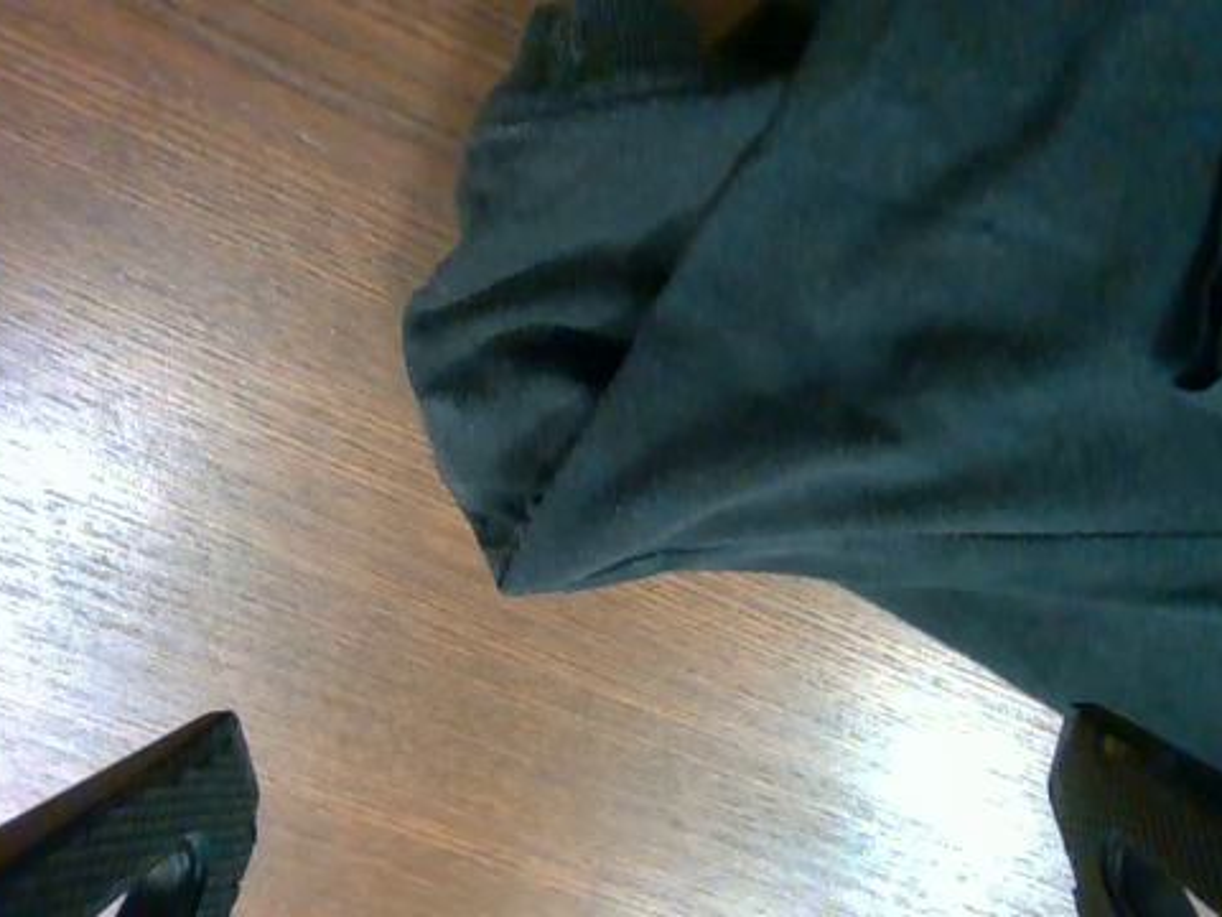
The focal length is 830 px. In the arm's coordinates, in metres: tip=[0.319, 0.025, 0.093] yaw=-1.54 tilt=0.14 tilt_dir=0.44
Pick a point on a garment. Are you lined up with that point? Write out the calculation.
Garment: at (948, 314)
Going straight down, the gripper lands at: (679, 480)
Gap right in the image ≈ 0.057 m
Gap up in the image ≈ 0.036 m
Image right, in the arm's axes = (cos(yaw), sin(yaw)) = (cos(-1.54), sin(-1.54)) = (0.031, -1.000)
Image up, in the arm's axes = (-sin(yaw), cos(yaw)) = (1.000, 0.031)
Move = gap right × image right + gap up × image up = 0.057 × (0.031, -1.000) + 0.036 × (1.000, 0.031) = (0.038, -0.056) m
New position = tip + move = (0.319, 0.025) + (0.038, -0.056) = (0.357, -0.031) m
Length of the move = √(0.038² + (-0.056)²) = 0.068 m
Lined up (within 0.02 m)? 0.068 ≥ 0.02, so no
